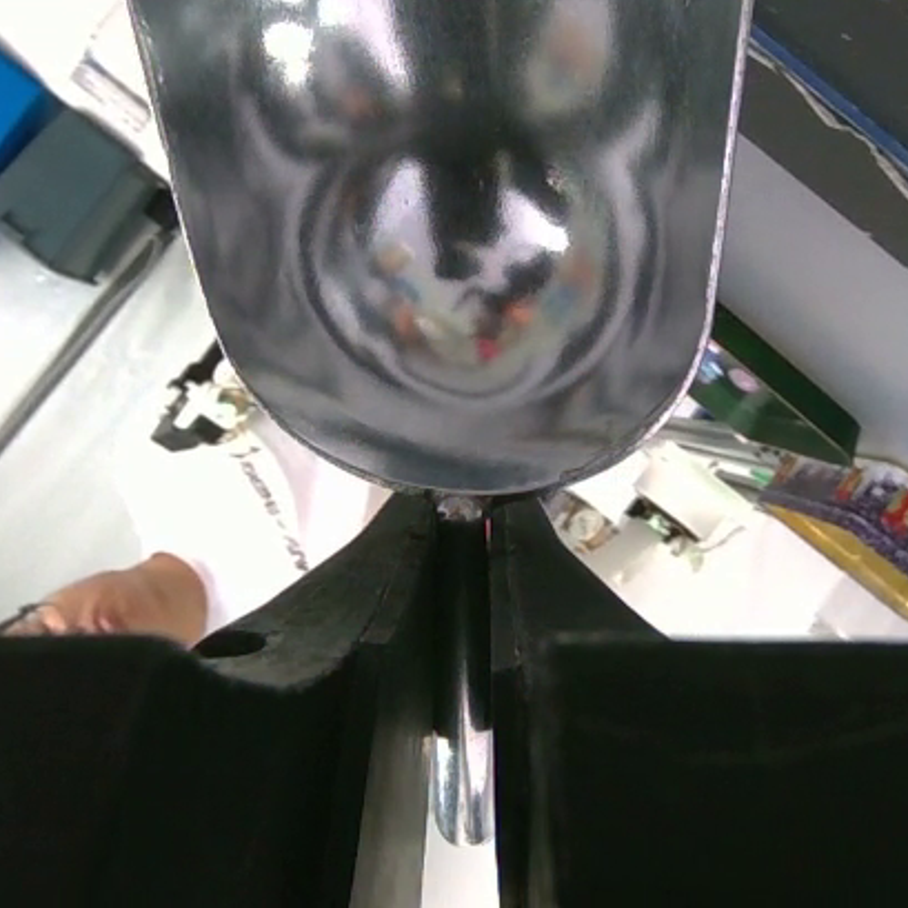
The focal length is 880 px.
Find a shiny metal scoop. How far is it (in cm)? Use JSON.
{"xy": [447, 65], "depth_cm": 10.8}
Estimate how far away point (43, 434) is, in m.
2.385
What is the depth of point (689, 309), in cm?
12.1
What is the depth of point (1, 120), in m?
2.171
